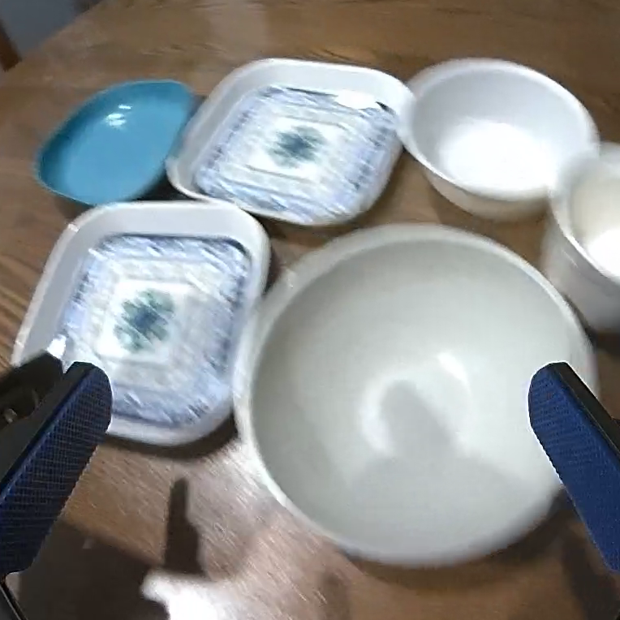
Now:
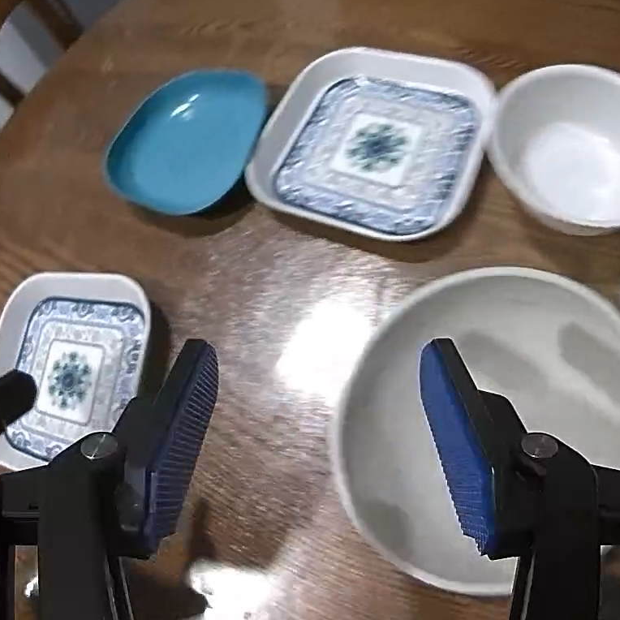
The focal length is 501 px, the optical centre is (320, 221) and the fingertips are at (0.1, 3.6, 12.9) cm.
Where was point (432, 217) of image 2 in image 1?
[349, 205]
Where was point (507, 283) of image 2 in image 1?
[419, 249]
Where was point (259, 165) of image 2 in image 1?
[182, 164]
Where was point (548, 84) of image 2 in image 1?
[461, 81]
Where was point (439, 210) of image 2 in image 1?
[357, 199]
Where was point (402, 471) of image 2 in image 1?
[322, 441]
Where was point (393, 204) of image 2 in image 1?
[312, 196]
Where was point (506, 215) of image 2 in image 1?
[423, 203]
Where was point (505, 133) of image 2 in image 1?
[419, 125]
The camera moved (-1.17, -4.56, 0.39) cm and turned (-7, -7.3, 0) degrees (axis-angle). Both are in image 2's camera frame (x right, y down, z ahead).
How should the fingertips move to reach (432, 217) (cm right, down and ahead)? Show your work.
Same point in image 1: (349, 205)
Lens distortion: small
Without the rotation = (349, 205) rotated by (7, 7.3, 0) degrees = (415, 142)
Disparity in y = 142 − 217 = -75 px
Pixels from centre = 142 − 221 = -79 px
Depth = (focal length × move down − pixels from centre × move ahead) / disparity = (501 × (-4.56) − (-79) × 0.39) / (-75) = (-2284.56 − (-30.81)) / (-75) = -2253.75 / (-75) = 30.1 cm
Right of the camera = (x − centre x) × depth / focal length = (432 − 320) × 30.1 / 501 = 6.7 cm
Down from the camera = (y − centre y) × depth / focal length = (217 − 221) × 30.1 / 501 = -0.2 cm
Offset = (right, down, depth) − fingertips = (6.7, -0.2, 30.1) − (0.1, 3.6, 12.9) = (6.6, -3.8, 17.2) cm
Would closing now pinch that exact spot? no
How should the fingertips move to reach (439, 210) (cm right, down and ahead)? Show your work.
Same point in image 1: (357, 199)
Lens distortion: small
Without the rotation = (357, 199) rotated by (7, 7.3, 0) degrees = (423, 136)
Disparity in y = 136 − 210 = -74 px
Pixels from centre = 136 − 221 = -85 px
Depth = (focal length × move down − pixels from centre × move ahead) / disparity = (501 × (-4.56) − (-85) × 0.39) / (-74) = (-2284.56 − (-33.15)) / (-74) = -2251.41 / (-74) = 30.4 cm
Right of the camera ≈ 7.4 cm
Down from the camera ≈ -0.7 cm
Offset = (right, down, depth) − fingertips = (7.4, -0.7, 30.4) − (0.1, 3.6, 12.9) = (7.3, -4.3, 17.5) cm
Would closing now pinch that exact spot? no
